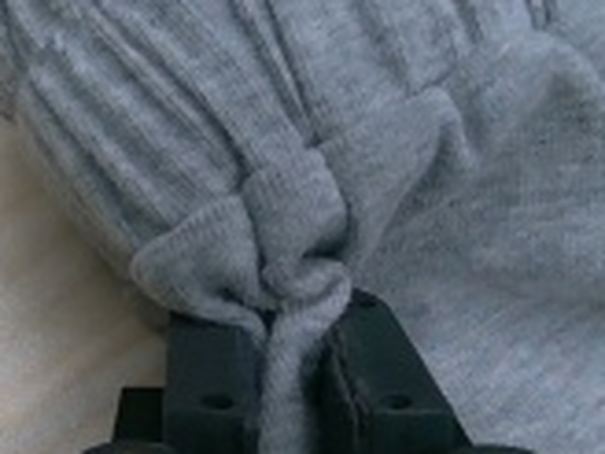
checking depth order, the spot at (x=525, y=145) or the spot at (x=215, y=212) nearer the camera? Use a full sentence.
Out of the spot at (x=525, y=145) and the spot at (x=215, y=212), closest to the camera is the spot at (x=215, y=212).
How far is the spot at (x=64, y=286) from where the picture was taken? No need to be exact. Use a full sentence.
Along the camera's viewing axis, the spot at (x=64, y=286) is 113 mm out.
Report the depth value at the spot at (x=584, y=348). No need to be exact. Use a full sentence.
From where the picture was taken, the spot at (x=584, y=348) is about 116 mm away.
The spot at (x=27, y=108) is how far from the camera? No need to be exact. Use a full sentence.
Seen from the camera, the spot at (x=27, y=108) lies at a depth of 96 mm.
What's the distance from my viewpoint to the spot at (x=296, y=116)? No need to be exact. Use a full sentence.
The spot at (x=296, y=116) sits 102 mm from the camera.
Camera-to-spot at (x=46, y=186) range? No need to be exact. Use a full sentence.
The z-distance from the camera to the spot at (x=46, y=186) is 112 mm.
